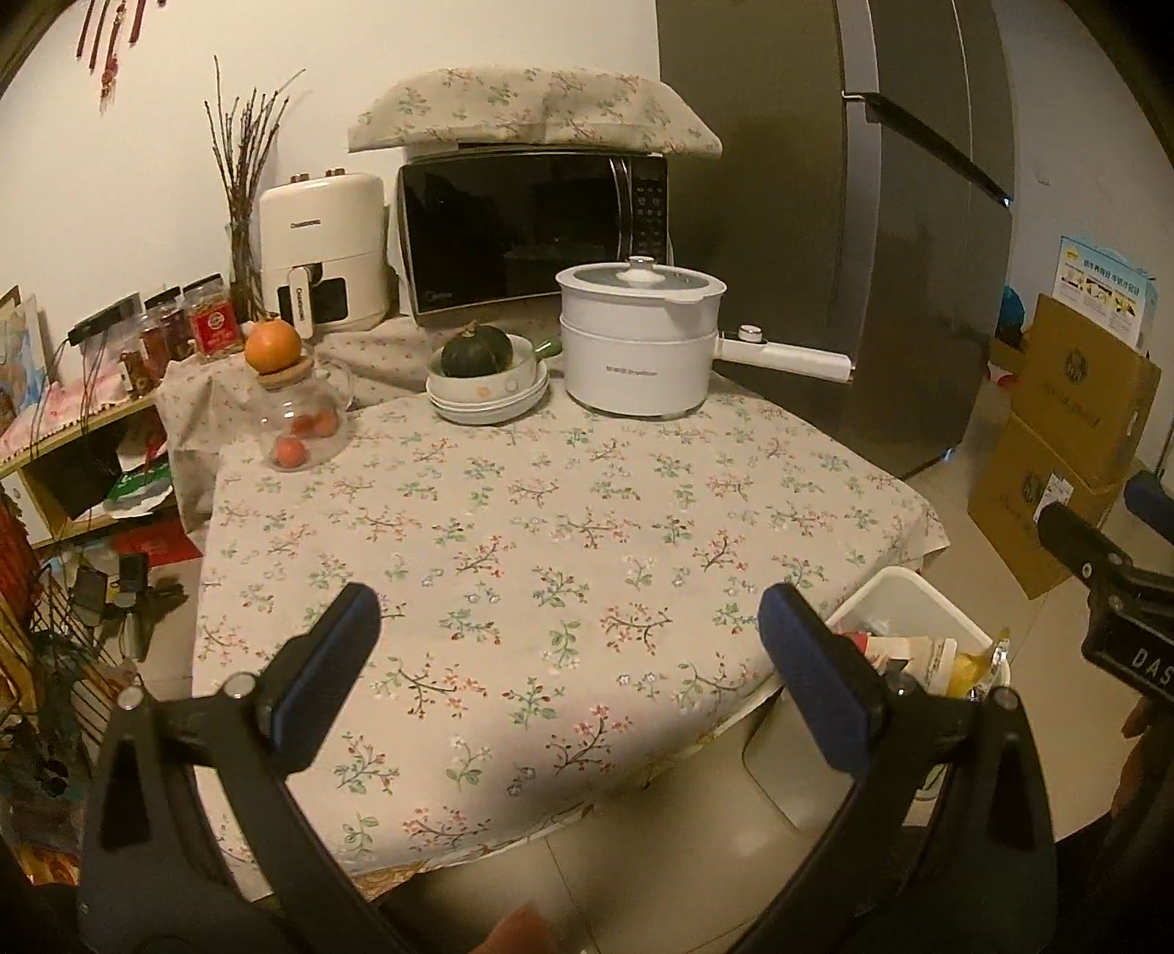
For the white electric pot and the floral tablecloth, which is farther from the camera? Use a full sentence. Of the white electric pot and the floral tablecloth, the one with the larger depth is the white electric pot.
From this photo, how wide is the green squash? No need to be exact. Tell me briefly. The green squash measures 4 in across.
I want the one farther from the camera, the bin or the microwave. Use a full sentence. Depth comparison of the bin and the microwave: the farther is the microwave.
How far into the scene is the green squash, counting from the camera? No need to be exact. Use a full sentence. From the lens, the green squash is about 23 in away.
